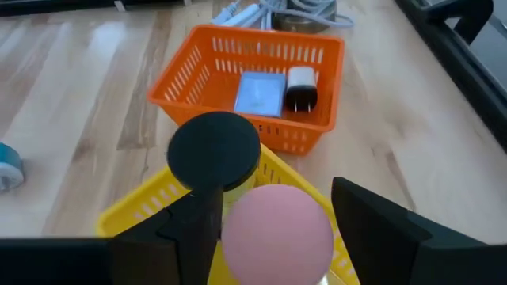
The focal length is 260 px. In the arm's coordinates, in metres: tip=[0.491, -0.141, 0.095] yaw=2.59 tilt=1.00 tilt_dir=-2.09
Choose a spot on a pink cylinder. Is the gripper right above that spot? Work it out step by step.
Pink cylinder: pixel (276, 226)
Going straight down, the gripper lands at: (276, 251)
Error right in the image: about -0.003 m
Error up in the image: about -0.025 m (as if seen from straight overhead; perspective puts the point's pixel above the landing spot)
Image right, in the arm's axes = (cos(yaw), sin(yaw)) = (cos(2.59), sin(2.59)) = (-0.852, 0.524)
Image up, in the arm's axes = (-sin(yaw), cos(yaw)) = (-0.524, -0.852)
Move = error right * image right + error up * image up = -0.003 * (-0.852, 0.524) + (-0.025) * (-0.524, -0.852) = (0.016, 0.020) m
Target = tip + move = (0.491, -0.141) + (0.016, 0.020) = (0.507, -0.121) m
Distance to move = sqrt(0.016^2 + 0.020^2) = 0.026 m
Lined up (within 0.02 m)? 0.026 >= 0.02, so no
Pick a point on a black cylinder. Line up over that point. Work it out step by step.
Black cylinder: pixel (215, 149)
Going straight down, the gripper lands at: (276, 251)
Error right in the image: about -0.030 m
Error up in the image: about 0.022 m
Image right, in the arm's axes = (cos(yaw), sin(yaw)) = (cos(2.59), sin(2.59)) = (-0.852, 0.524)
Image up, in the arm's axes = (-sin(yaw), cos(yaw)) = (-0.524, -0.852)
Move = error right * image right + error up * image up = -0.030 * (-0.852, 0.524) + 0.022 * (-0.524, -0.852) = (0.014, -0.034) m
Target = tip + move = (0.491, -0.141) + (0.014, -0.034) = (0.505, -0.175) m
Distance to move = sqrt(0.014^2 + (-0.034)^2) = 0.037 m
Already lined up (within 0.02 m)? 0.037 >= 0.02, so no
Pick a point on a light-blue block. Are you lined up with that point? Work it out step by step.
Light-blue block: pixel (259, 93)
Going straight down, the gripper lands at: (276, 251)
Error right in the image: about -0.010 m
Error up in the image: about 0.133 m
Image right, in the arm's axes = (cos(yaw), sin(yaw)) = (cos(2.59), sin(2.59)) = (-0.852, 0.524)
Image up, in the arm's axes = (-sin(yaw), cos(yaw)) = (-0.524, -0.852)
Move = error right * image right + error up * image up = -0.010 * (-0.852, 0.524) + 0.133 * (-0.524, -0.852) = (-0.061, -0.119) m
Target = tip + move = (0.491, -0.141) + (-0.061, -0.119) = (0.430, -0.260) m
Distance to move = sqrt((-0.061)^2 + (-0.119)^2) = 0.134 m
Lined up (within 0.02 m)? 0.134 >= 0.02, so no
